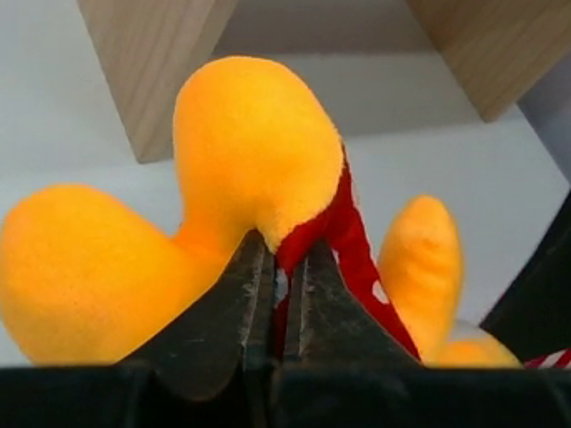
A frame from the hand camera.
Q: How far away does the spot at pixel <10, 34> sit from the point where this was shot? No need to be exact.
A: Depth: 47 centimetres.
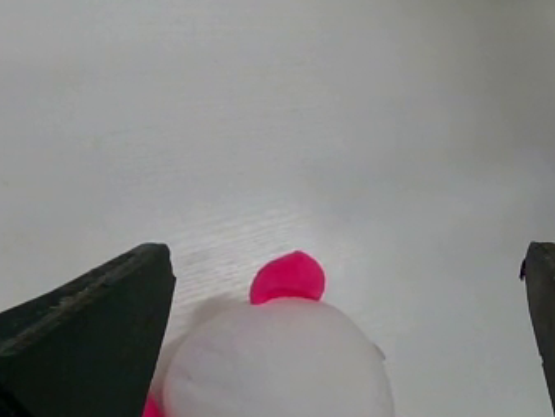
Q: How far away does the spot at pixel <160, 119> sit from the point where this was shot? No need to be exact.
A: Depth: 36 centimetres.
